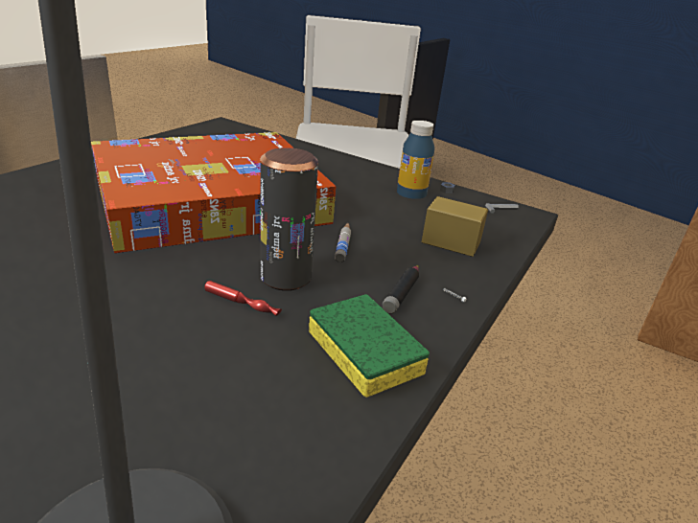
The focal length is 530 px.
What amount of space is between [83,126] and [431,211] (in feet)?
1.533

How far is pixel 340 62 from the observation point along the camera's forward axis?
202.3 cm

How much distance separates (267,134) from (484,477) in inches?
38.46

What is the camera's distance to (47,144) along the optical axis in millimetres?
2289

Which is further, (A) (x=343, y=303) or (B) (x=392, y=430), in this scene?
(A) (x=343, y=303)

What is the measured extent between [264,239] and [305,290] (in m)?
0.068

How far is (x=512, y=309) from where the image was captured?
1932mm

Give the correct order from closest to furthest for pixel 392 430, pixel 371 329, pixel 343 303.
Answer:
pixel 392 430, pixel 371 329, pixel 343 303

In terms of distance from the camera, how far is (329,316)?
1.524ft

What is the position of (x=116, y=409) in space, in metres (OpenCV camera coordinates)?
(-0.109, 0.070, 0.250)

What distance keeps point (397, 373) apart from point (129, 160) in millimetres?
447

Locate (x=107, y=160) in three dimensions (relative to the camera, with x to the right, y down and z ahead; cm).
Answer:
(-29.5, -12.4, 65.6)

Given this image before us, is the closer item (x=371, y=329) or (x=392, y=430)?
(x=392, y=430)

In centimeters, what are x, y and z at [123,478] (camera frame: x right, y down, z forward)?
(-11.1, 10.7, 26.2)

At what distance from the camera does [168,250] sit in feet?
1.924

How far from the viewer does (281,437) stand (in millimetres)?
377

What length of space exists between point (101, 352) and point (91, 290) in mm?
30

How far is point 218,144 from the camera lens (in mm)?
744

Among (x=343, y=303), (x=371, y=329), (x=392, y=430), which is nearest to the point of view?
(x=392, y=430)

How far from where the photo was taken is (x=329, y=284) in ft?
1.819

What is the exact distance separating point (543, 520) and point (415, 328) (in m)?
0.949

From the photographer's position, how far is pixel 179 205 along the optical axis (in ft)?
1.891
